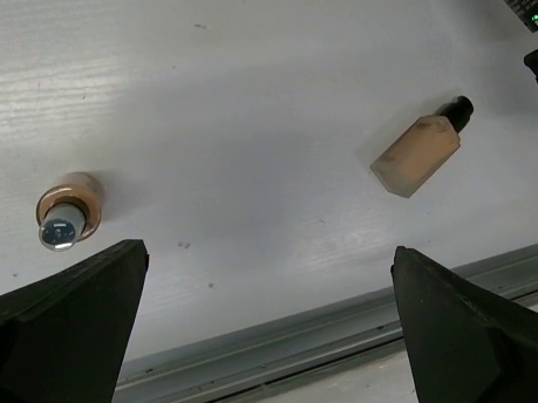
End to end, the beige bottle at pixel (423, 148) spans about 10 cm.
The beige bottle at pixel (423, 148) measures 4 cm across.
